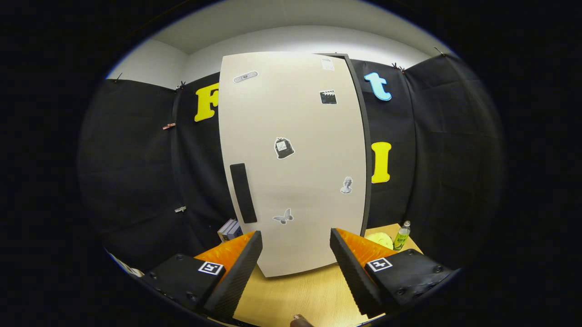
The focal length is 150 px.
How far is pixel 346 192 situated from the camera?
1.144 feet

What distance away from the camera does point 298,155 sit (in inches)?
12.28

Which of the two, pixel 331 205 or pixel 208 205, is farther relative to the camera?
pixel 208 205

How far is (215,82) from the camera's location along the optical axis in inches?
28.60

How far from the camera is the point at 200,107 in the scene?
0.752 metres

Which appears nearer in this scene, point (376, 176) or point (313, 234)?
point (313, 234)

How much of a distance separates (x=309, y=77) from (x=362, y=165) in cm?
27.9

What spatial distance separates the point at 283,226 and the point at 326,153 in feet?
0.723

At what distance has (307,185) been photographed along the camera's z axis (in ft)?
1.072

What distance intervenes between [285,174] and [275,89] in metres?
0.217

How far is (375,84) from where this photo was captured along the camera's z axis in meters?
0.742

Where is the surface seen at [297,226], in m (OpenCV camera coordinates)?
(0.008, 0.160, 0.342)

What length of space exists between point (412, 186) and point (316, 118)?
1063mm

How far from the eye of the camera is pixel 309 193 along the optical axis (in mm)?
331

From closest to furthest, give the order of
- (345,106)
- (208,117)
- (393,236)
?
1. (345,106)
2. (393,236)
3. (208,117)

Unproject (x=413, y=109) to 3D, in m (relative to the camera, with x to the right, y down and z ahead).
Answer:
(0.874, -0.505, 0.738)

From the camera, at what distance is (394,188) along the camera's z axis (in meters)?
0.892
